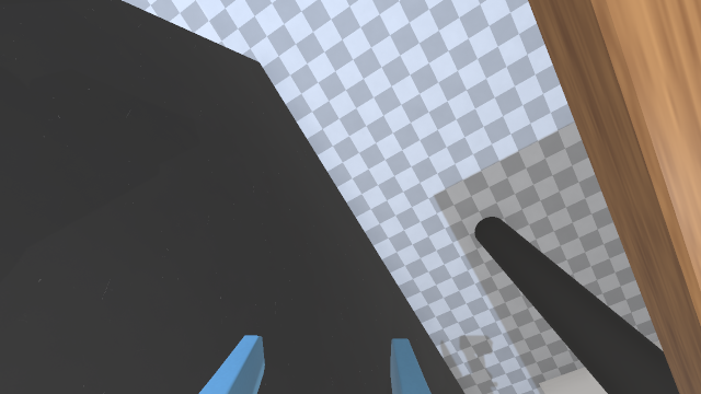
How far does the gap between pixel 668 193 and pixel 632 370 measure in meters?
0.422

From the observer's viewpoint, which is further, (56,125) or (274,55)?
(274,55)

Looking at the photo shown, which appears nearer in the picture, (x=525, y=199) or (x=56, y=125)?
(x=56, y=125)

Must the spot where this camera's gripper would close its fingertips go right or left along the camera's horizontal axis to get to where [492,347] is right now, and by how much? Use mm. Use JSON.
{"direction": "right", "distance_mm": 480}

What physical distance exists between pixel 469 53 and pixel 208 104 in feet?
2.072

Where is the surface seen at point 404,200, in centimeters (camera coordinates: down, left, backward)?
(1.1, -15.7, -83.8)

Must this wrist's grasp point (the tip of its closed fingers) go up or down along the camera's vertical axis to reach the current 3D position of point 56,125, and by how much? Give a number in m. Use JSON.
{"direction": "up", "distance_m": 0.099}

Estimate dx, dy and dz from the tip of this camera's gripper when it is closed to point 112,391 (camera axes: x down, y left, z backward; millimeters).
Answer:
(49, 115, -54)

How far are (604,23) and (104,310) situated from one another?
25.2cm

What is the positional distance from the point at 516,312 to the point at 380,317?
1.896 feet

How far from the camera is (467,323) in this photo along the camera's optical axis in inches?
37.16

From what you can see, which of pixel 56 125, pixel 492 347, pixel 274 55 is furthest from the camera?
pixel 492 347

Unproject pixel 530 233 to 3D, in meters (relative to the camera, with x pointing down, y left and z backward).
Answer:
(0.107, -0.525, -0.845)

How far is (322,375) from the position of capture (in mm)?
319

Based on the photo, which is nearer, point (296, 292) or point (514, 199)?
point (296, 292)

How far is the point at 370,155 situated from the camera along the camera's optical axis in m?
0.807

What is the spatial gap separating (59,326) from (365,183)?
0.719 metres

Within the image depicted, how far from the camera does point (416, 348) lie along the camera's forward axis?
0.739 metres

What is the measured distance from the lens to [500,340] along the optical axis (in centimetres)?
95.6

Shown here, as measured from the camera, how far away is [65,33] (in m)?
0.236

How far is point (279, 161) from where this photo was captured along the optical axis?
52.8 centimetres

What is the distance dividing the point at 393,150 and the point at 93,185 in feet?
2.238

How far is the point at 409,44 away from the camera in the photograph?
0.722 meters

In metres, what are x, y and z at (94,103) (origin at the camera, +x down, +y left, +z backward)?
(-0.074, 0.201, -0.228)

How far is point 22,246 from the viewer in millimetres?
146

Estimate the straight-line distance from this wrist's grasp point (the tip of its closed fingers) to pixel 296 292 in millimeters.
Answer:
275

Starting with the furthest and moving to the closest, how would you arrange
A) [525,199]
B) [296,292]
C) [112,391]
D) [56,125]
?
[525,199]
[296,292]
[56,125]
[112,391]
